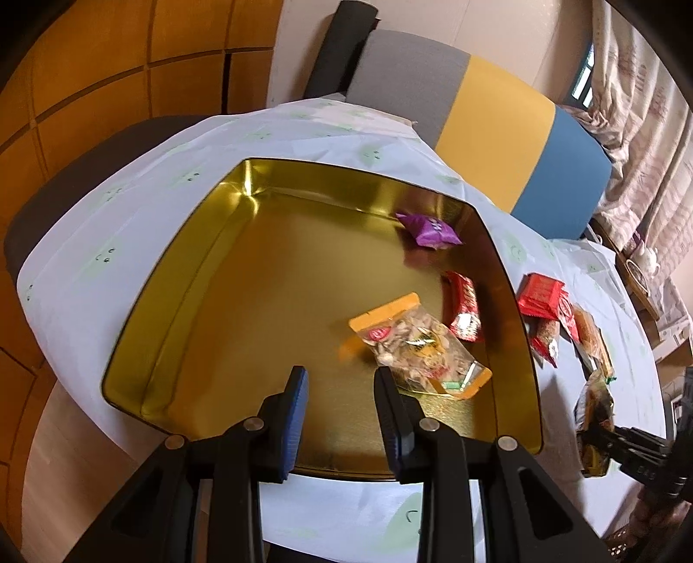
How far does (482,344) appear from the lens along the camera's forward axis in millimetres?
217

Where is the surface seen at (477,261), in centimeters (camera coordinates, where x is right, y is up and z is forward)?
(14.5, 4.4, 25.3)

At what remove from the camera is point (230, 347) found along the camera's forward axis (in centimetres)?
17.9

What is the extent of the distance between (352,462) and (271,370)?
3.28 inches

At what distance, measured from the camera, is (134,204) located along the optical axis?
246mm

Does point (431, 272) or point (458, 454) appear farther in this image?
point (431, 272)

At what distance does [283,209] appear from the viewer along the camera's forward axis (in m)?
0.28

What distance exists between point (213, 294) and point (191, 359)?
59mm

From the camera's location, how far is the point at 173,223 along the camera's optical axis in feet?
0.79

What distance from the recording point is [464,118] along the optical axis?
693 mm

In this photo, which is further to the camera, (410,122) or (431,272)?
(410,122)

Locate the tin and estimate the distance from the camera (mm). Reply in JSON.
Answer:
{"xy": [181, 303], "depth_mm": 188}

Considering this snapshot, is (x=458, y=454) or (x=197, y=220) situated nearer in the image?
(x=458, y=454)

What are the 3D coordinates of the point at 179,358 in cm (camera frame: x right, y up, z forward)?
(-11.7, -4.0, 16.5)

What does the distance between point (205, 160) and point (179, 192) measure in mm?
89

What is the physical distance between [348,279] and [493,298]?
13.8 centimetres

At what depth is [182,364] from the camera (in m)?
0.16

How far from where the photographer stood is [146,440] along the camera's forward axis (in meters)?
0.12
